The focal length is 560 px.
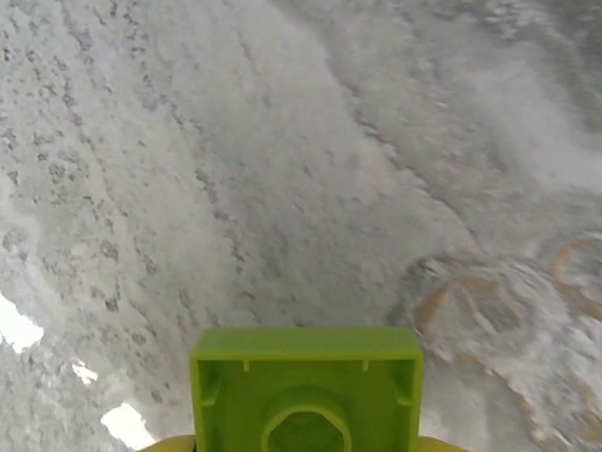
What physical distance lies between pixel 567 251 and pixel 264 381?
0.063 m

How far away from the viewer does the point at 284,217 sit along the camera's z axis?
0.336ft

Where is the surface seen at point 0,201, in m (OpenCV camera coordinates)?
(-0.054, -0.004, 0.100)

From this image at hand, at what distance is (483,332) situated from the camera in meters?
0.107

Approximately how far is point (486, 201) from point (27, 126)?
8.4 centimetres

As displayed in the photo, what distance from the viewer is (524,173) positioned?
0.339 feet

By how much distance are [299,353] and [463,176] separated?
0.048 m

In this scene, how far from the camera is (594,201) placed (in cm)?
10.5

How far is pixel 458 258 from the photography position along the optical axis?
0.105 metres

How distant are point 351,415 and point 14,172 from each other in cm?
7.2

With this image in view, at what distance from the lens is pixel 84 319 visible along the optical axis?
10.3cm

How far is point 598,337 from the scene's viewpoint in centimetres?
10.8

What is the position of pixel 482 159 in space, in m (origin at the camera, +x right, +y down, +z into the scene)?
(0.033, -0.012, 0.103)

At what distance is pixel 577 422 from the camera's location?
11.0 centimetres

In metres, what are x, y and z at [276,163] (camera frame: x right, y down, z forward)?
(-0.004, -0.011, 0.101)

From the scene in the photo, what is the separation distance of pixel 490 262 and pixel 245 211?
4.7 centimetres

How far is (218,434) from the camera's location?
0.085 m

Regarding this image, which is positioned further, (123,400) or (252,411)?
(123,400)
